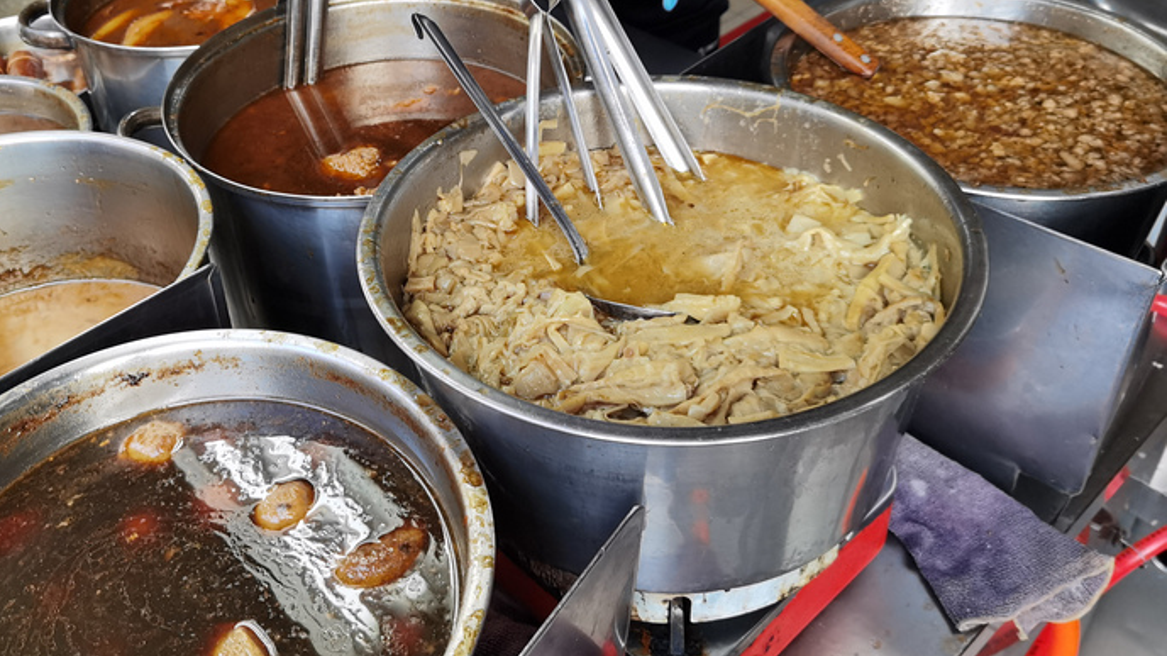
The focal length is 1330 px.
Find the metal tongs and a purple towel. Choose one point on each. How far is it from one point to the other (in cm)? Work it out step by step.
Metal tongs: at (607, 78), depth ≈ 100.4 cm
Purple towel: at (988, 548), depth ≈ 94.6 cm
Offset across the image ≈ 43.1 cm
Depth offset = 100.4 − 94.6 = 5.8 cm
Total distance = √(offset across the image² + depth offset²) = √(43.1² + 5.8²) = 43.5 cm
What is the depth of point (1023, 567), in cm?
92.8
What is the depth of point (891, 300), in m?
0.917
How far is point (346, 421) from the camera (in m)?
0.856
